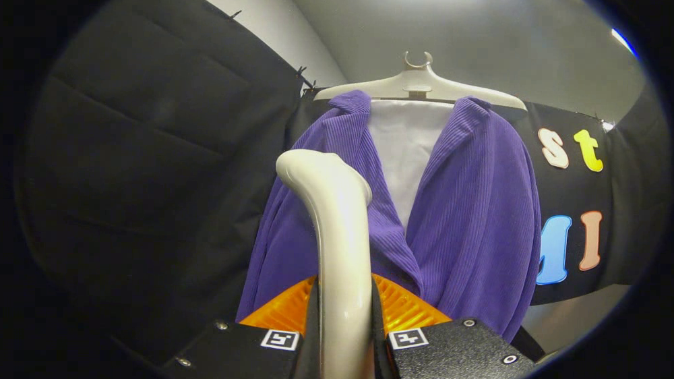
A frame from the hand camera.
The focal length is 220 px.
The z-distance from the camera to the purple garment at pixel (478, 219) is 18.5 centimetres.
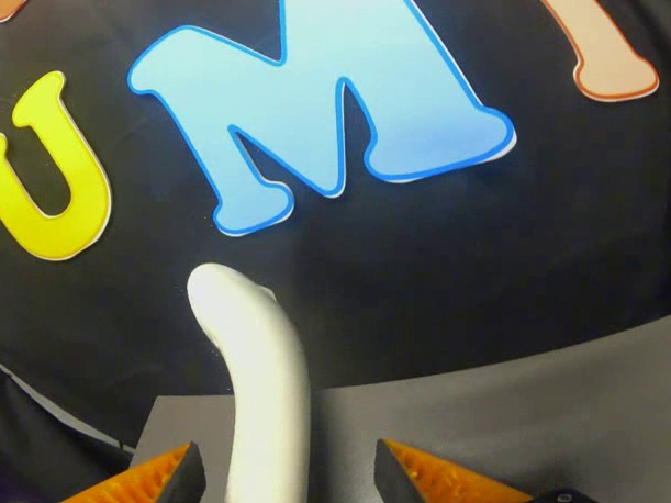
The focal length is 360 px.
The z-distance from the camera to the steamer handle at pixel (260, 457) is 11.7 centimetres.
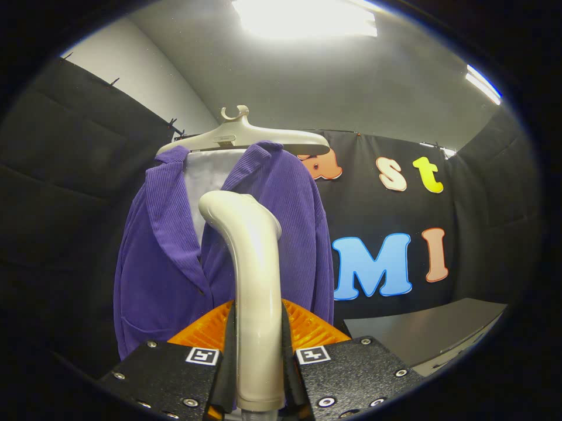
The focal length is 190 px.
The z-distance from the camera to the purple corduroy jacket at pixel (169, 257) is 20.9 centimetres.
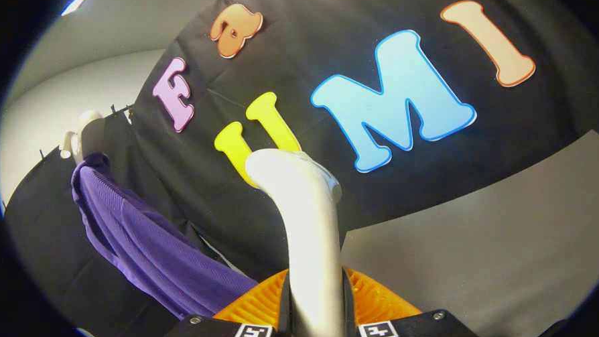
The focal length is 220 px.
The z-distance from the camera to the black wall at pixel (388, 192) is 59.0 centimetres.
